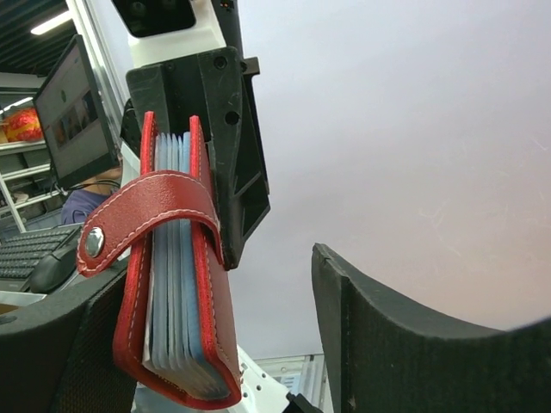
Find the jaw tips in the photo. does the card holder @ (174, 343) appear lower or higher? lower
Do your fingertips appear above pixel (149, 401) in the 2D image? yes
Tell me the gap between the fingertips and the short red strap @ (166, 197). 4.5 centimetres
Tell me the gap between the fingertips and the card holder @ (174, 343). 5.2 centimetres
